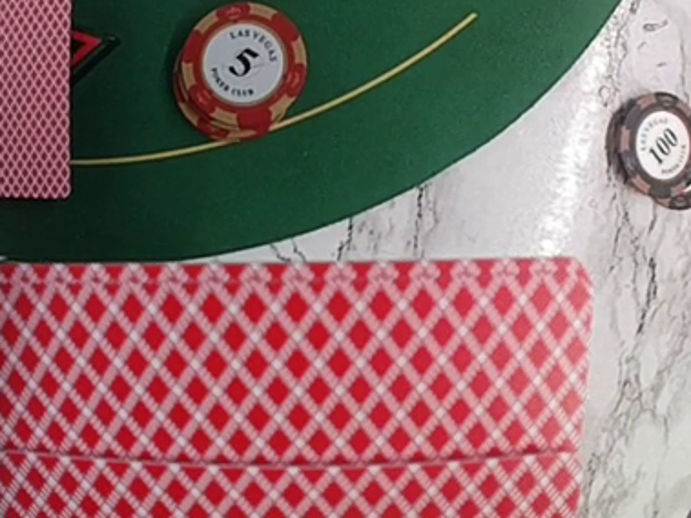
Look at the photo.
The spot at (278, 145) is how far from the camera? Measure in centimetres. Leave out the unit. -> 20.3
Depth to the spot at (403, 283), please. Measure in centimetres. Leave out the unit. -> 5.6
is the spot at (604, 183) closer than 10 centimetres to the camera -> Nope.
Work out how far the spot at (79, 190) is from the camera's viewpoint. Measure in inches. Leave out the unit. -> 7.9
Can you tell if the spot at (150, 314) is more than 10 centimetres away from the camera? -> Nope.
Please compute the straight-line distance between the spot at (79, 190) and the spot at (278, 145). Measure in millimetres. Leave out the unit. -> 72
